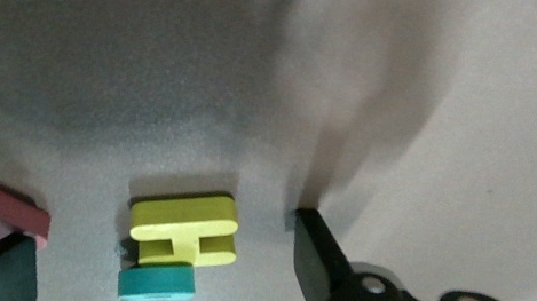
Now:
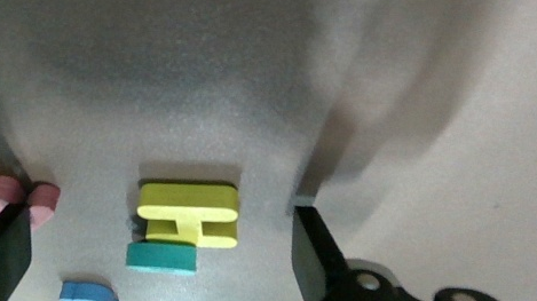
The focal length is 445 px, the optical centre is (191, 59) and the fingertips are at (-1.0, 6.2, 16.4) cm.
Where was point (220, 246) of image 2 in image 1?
[219, 262]
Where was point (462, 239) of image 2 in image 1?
[454, 231]
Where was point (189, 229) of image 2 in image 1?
[186, 247]
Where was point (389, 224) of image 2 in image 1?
[386, 222]
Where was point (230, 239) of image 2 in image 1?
[229, 254]
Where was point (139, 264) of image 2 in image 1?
[131, 293]
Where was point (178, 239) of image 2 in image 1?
[173, 260]
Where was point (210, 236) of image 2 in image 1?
[207, 253]
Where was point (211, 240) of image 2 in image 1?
[209, 258]
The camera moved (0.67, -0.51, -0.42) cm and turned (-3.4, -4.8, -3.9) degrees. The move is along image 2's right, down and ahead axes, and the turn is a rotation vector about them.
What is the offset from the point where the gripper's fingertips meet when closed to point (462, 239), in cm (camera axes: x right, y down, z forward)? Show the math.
Match in image 1: (454, 231)
Lens distortion: small
With the camera's turn undone = (454, 231) rotated by (3.4, 4.8, 3.9) degrees = (488, 229)
Shift in x = 488 − 462 = 26 px
Pixels from centre = 488 − 191 = 297 px
Depth = (focal length × move right − pixels from centre × move ahead) / shift = (445 × 0.67 − 297 × (-0.42)) / 26 = (298.15 − (-124.74)) / 26 = 422.89 / 26 = 16.3 cm
Right of the camera = (x − centre x) × depth / focal length = (462 − 191) × 16.3 / 445 = 9.9 cm
Down from the camera = (y − centre y) × depth / focal length = (239 − 59) × 16.3 / 445 = 6.6 cm
Offset = (right, down, depth) − fingertips = (9.9, 6.6, 16.3) − (-1.0, 6.2, 16.4) = (10.9, 0.4, -0.1) cm
Is that point where the fingertips would close? no
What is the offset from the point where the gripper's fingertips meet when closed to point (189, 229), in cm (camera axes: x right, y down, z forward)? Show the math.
Match in image 1: (186, 247)
Lens distortion: small
With the camera's turn undone = (186, 247) rotated by (3.4, 4.8, 3.9) degrees = (211, 217)
Shift in x = 211 − 189 = 22 px
Pixels from centre = 211 − 191 = 20 px
Depth = (focal length × move right − pixels from centre × move ahead) / shift = (445 × 0.67 − 20 × (-0.42)) / 22 = (298.15 − (-8.4)) / 22 = 306.55 / 22 = 13.9 cm
Right of the camera = (x − centre x) × depth / focal length = (189 − 191) × 13.9 / 445 = -0.1 cm
Down from the camera = (y − centre y) × depth / focal length = (229 − 59) × 13.9 / 445 = 5.3 cm
Offset = (right, down, depth) − fingertips = (-0.1, 5.3, 13.9) − (-1.0, 6.2, 16.4) = (0.9, -0.9, -2.5) cm
Is that point where the fingertips would close? maybe
